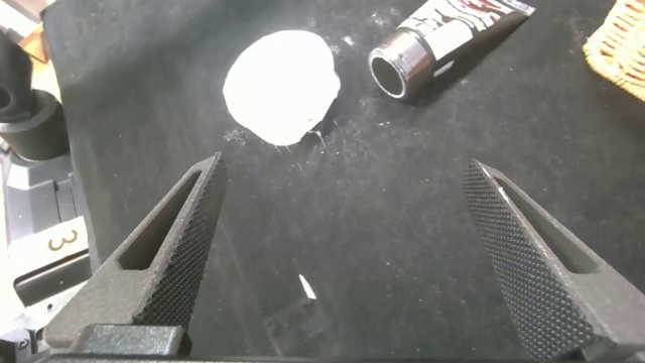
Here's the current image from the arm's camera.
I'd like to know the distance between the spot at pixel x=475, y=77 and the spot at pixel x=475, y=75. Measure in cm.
0.2

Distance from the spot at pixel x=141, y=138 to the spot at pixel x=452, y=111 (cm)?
33.6

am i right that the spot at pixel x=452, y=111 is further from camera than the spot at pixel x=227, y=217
Nope.

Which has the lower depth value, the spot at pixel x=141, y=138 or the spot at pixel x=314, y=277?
spot at pixel x=314, y=277

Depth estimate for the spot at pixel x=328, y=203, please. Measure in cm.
27.5

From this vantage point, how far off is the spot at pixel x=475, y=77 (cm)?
26.5

